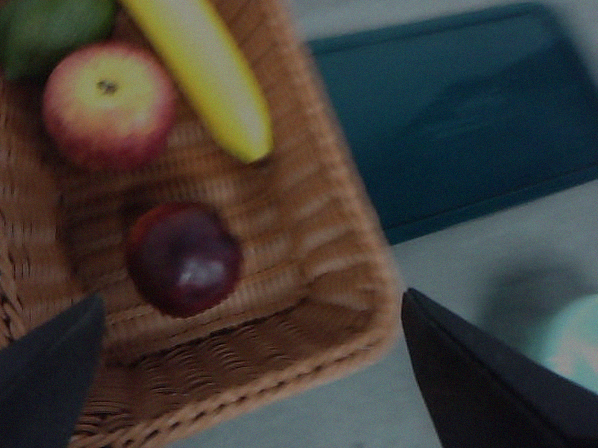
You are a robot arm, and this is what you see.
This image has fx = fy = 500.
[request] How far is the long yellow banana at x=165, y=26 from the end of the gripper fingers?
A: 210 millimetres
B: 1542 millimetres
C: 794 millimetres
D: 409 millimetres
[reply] A
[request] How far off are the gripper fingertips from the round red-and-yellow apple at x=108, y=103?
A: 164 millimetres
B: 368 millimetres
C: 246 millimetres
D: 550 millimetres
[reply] A
